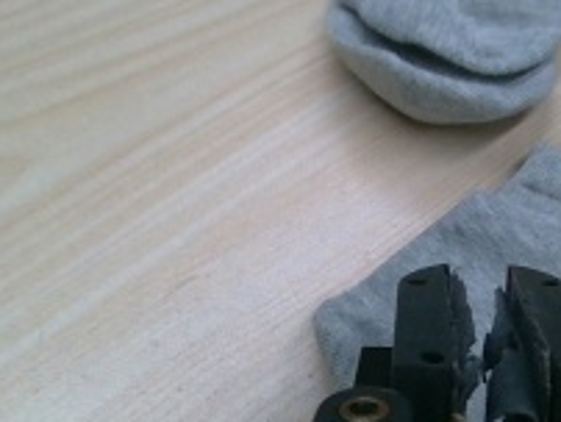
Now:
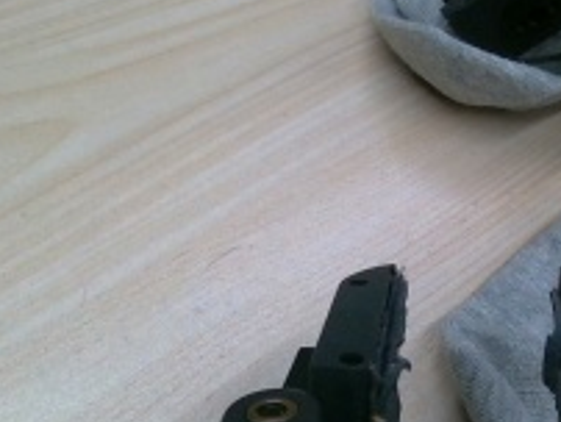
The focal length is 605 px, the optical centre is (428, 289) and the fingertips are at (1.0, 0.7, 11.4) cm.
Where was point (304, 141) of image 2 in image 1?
[260, 164]
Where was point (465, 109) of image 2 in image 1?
[421, 126]
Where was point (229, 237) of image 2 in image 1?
[186, 267]
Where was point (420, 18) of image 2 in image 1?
[385, 27]
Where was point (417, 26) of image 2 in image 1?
[370, 51]
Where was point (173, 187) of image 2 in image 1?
[130, 219]
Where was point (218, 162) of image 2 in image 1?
[174, 191]
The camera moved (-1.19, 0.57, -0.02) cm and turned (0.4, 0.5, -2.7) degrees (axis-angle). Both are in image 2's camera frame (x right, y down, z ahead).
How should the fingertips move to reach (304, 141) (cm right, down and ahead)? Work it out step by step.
In image 1: (260, 164)
Lens distortion: small
With the camera's turn undone = (260, 164) rotated by (-0.4, -0.5, 2.7) degrees = (261, 160)
Shift in x = 261 - 304 = -43 px
Pixels from centre = 261 - 428 = -167 px
Depth = (focal length · move right - pixels from centre · move ahead) / shift = (605 · (-1.19) - (-167) · (-0.02)) / (-43) = (-719.95 - 3.34) / (-43) = -723.29 / (-43) = 16.8 cm
Right of the camera = (x - centre x) · depth / focal length = (304 - 428) · 16.8 / 605 = -3.4 cm
Down from the camera = (y - centre y) · depth / focal length = (141 - 289) · 16.8 / 605 = -4.1 cm
Offset = (right, down, depth) - fingertips = (-3.4, -4.1, 16.8) - (1.0, 0.7, 11.4) = (-4.4, -4.8, 5.4) cm
Between the fingers? no
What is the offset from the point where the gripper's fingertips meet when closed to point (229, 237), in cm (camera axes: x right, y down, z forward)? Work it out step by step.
In image 1: (186, 267)
Lens distortion: small
With the camera's turn undone = (186, 267) rotated by (-0.4, -0.5, 2.7) degrees = (181, 260)
Shift in x = 181 - 229 = -48 px
Pixels from centre = 181 - 428 = -247 px
Depth = (focal length · move right - pixels from centre · move ahead) / shift = (605 · (-1.19) - (-247) · (-0.02)) / (-48) = (-719.95 - 4.94) / (-48) = -724.89 / (-48) = 15.1 cm
Right of the camera = (x - centre x) · depth / focal length = (229 - 428) · 15.1 / 605 = -5.0 cm
Down from the camera = (y - centre y) · depth / focal length = (237 - 289) · 15.1 / 605 = -1.3 cm
Offset = (right, down, depth) - fingertips = (-5.0, -1.3, 15.1) - (1.0, 0.7, 11.4) = (-6.0, -2.0, 3.7) cm
Between the fingers? no
